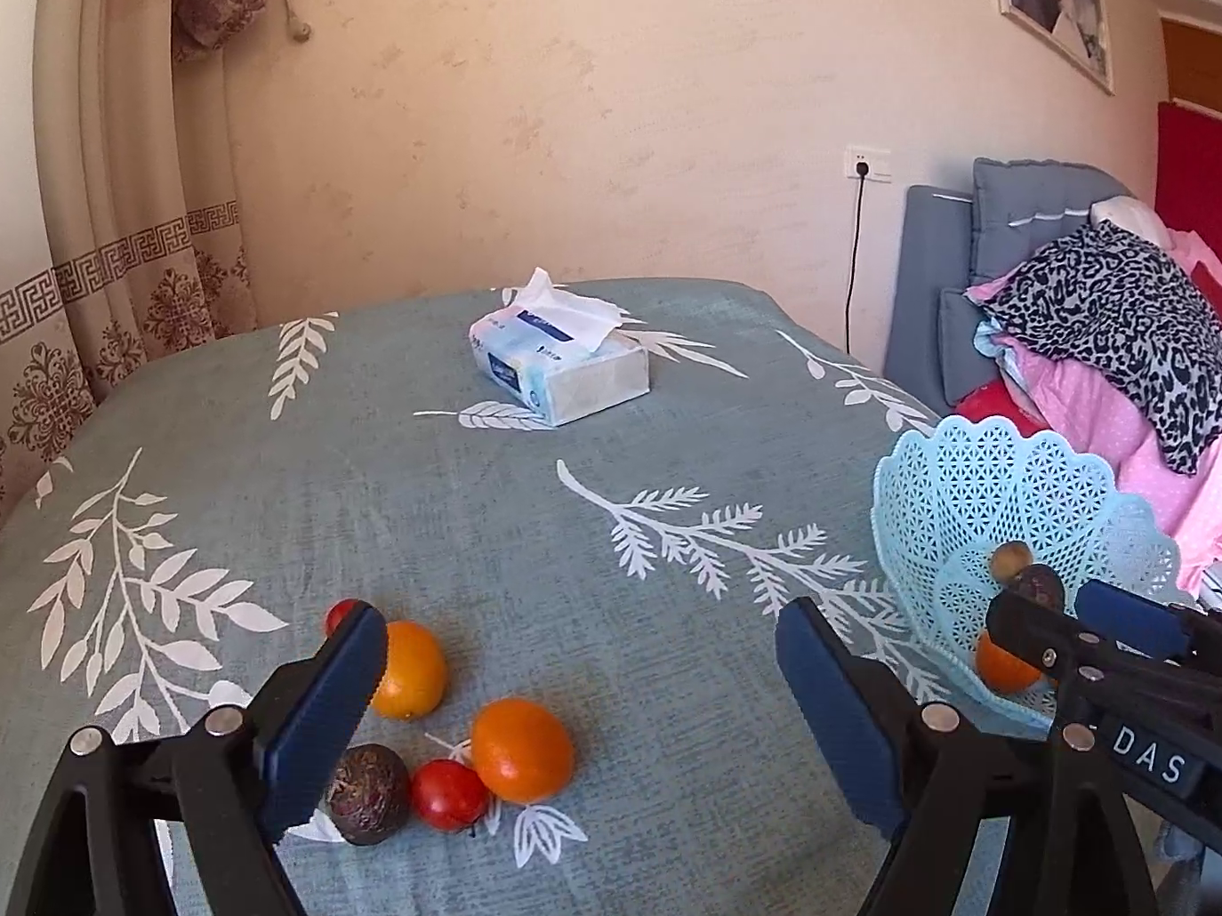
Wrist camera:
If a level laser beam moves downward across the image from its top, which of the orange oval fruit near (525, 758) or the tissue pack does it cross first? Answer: the tissue pack
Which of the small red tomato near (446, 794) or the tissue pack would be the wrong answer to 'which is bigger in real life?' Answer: the small red tomato
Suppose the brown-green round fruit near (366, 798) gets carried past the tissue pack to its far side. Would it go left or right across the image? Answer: right
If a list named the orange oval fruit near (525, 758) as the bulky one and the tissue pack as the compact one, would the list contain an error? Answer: yes
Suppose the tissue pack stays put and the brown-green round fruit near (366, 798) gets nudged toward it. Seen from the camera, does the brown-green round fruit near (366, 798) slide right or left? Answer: right
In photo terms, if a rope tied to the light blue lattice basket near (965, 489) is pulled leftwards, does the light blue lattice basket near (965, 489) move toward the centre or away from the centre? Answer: toward the centre
